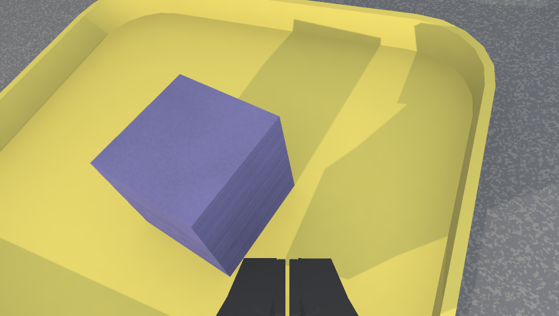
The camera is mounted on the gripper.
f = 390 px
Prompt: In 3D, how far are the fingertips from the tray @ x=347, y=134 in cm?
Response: around 6.6 cm

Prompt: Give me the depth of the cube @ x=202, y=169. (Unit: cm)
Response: around 10.3 cm

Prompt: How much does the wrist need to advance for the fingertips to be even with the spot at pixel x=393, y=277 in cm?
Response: around 1.1 cm

